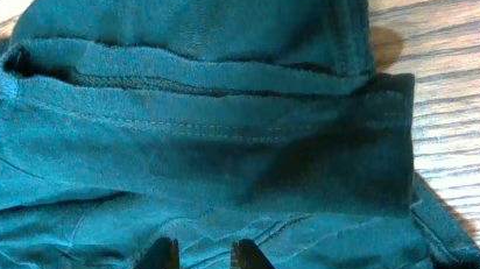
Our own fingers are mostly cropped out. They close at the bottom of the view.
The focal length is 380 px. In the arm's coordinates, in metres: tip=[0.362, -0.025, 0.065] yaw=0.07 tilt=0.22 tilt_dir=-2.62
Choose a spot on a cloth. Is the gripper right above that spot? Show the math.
Cloth: pixel (178, 112)
Where the gripper would land: (238, 120)
Offset right in the picture ≈ -0.020 m
Offset up in the picture ≈ 0.012 m
Picture right, in the arm's axes = (cos(yaw), sin(yaw)) = (cos(0.07), sin(0.07)) = (0.998, 0.070)
Picture up, in the arm's axes = (-sin(yaw), cos(yaw)) = (-0.070, 0.998)
Move = offset right * picture right + offset up * picture up = -0.020 * (0.998, 0.070) + 0.012 * (-0.070, 0.998) = (-0.021, 0.011) m
Goal = tip + move = (0.362, -0.025) + (-0.021, 0.011) = (0.341, -0.014) m
Distance to move = sqrt((-0.021)^2 + 0.011^2) = 0.024 m
Lined up (within 0.02 m)? 0.024 >= 0.02, so no
